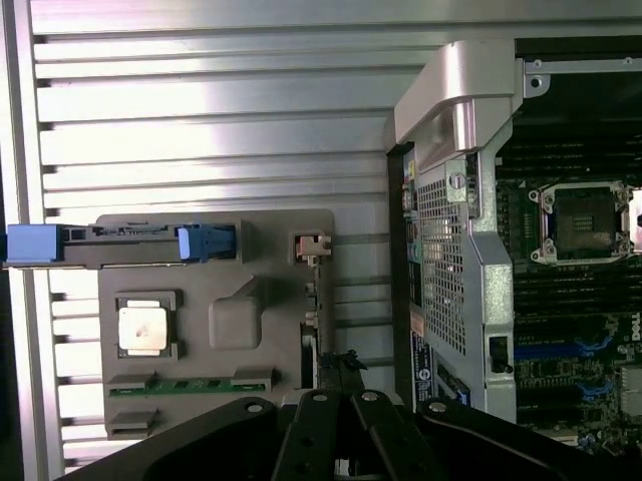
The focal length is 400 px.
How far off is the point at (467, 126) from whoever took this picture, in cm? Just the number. 21.4
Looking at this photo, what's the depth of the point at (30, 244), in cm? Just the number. 21.0
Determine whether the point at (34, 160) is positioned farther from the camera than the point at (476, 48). Yep
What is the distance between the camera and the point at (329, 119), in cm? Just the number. 37.3
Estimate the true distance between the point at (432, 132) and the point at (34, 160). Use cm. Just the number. 35.9
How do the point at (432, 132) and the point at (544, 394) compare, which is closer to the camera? point at (432, 132)
